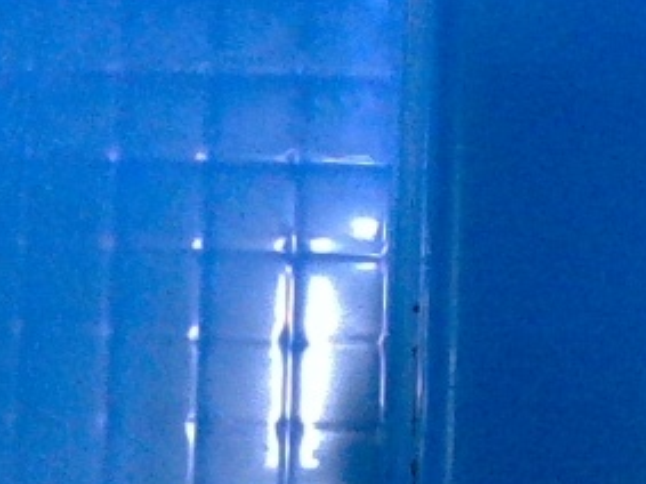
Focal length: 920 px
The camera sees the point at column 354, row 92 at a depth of 225 mm.
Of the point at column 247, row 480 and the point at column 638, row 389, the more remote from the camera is the point at column 247, row 480.
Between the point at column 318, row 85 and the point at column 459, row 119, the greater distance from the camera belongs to the point at column 318, row 85.
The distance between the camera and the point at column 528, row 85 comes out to 63 mm.
